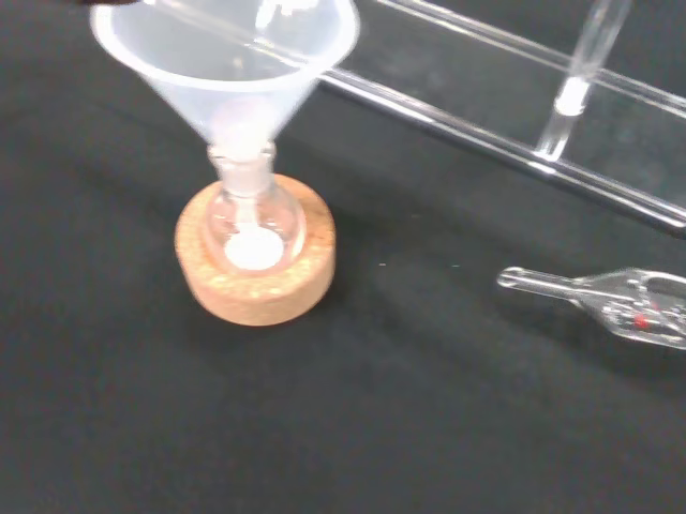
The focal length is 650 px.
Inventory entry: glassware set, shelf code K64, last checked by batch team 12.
Find the depth of the round-bottom flask at pixel 253,227. Report lengths in cm.
Answer: 31.5 cm
More than 50 cm between the camera and the surface at 297,320?
Answer: no
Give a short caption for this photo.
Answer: Funnel in a glass flask on a cork ring
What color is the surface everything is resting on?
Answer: The surface is a dark grey or black color.
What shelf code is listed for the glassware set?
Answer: K64
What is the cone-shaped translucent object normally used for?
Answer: It is used to guide a liquid or powder into a container with a narrow opening.
